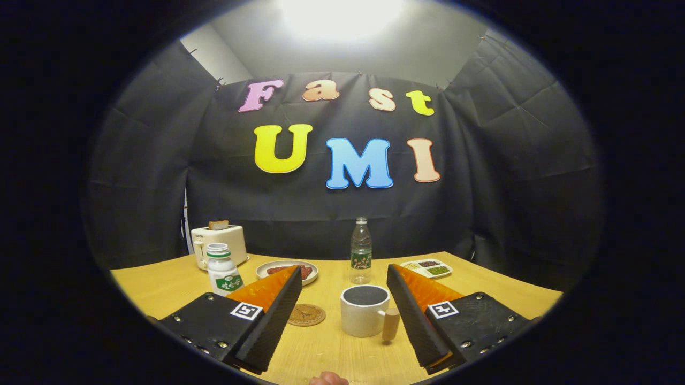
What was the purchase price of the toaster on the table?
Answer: The photo cannot show its price.
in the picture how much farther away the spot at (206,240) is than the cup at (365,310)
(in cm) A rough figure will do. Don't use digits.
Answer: nineteen centimetres
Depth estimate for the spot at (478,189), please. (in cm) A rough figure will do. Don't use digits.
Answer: eighty-eight centimetres
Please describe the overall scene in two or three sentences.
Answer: A two-jawed gripper reaches over a light wooden table holding a white mug with a dark liquid or surface inside, a clear plastic bottle, a toaster, a plate of reddish-brown items and several other objects. Behind the table hangs a black cloth backdrop bearing colourful letters that read "Fast UMI". A bright light shines from the ceiling above.
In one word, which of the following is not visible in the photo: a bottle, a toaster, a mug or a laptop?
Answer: Laptop
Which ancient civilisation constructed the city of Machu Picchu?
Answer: The Inca civilisation.
